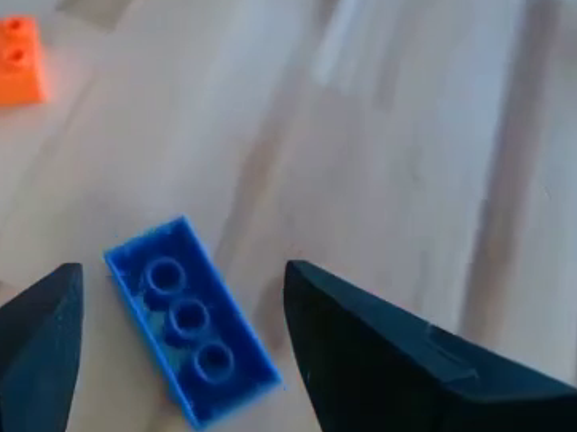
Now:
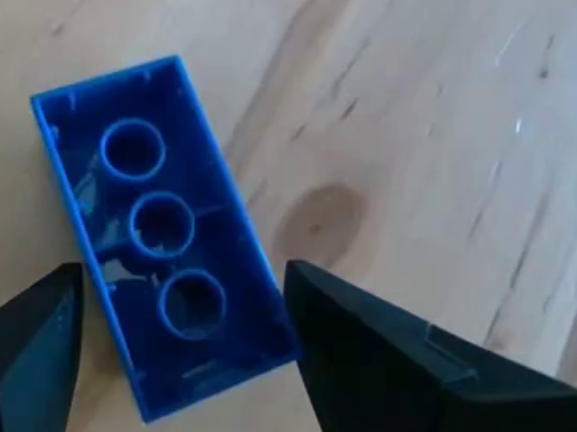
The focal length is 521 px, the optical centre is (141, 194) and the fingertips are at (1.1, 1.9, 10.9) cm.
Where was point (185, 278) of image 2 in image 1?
[207, 347]
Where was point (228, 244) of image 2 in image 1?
[225, 322]
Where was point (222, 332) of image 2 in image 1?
[232, 377]
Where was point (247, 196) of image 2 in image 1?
[234, 289]
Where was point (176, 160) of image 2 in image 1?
[192, 279]
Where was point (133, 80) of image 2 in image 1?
[155, 236]
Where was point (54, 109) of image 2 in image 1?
[118, 258]
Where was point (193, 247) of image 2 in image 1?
[210, 328]
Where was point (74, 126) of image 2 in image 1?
[129, 266]
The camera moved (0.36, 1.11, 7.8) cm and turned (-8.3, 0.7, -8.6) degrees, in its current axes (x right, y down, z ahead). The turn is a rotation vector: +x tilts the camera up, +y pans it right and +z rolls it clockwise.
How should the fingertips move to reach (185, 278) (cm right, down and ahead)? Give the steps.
In image 1: (207, 347)
Lens distortion: small
Without the rotation = (207, 347) rotated by (8.3, -0.7, 8.6) degrees = (181, 275)
Parallax in x = 181 - 185 = -4 px, too small to triangulate
Estimated depth: about 9.9 cm
Right of the camera = (x - centre x) * depth / focal length = (185 - 141) * 9.9 / 521 = 0.8 cm
Down from the camera = (y - centre y) * depth / focal length = (278 - 194) * 9.9 / 521 = 1.6 cm
From the fingertips = (right, down, depth) - fingertips = (0.8, 1.6, 9.9) - (1.1, 1.9, 10.9) = (-0.3, -0.3, -1.0) cm
Would the fingertips close on that exact spot? yes
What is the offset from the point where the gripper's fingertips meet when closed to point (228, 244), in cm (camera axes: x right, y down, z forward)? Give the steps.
In image 1: (225, 322)
Lens distortion: small
Without the rotation = (225, 322) rotated by (8.3, -0.7, 8.6) degrees = (202, 255)
Parallax in x = 202 - 228 = -26 px
Pixels from centre = 202 - 141 = 61 px
Depth = (focal length * move right - pixels from centre * move ahead) / parallax = (521 * 0.36 - 61 * 7.8) / (-26) = (187.56 - 475.8) / (-26) = -288.24 / (-26) = 11.1 cm
Right of the camera = (x - centre x) * depth / focal length = (228 - 141) * 11.1 / 521 = 1.9 cm
Down from the camera = (y - centre y) * depth / focal length = (244 - 194) * 11.1 / 521 = 1.1 cm
From the fingertips = (right, down, depth) - fingertips = (1.9, 1.1, 11.1) - (1.1, 1.9, 10.9) = (0.8, -0.8, 0.2) cm
Would the fingertips close on that exact spot? yes
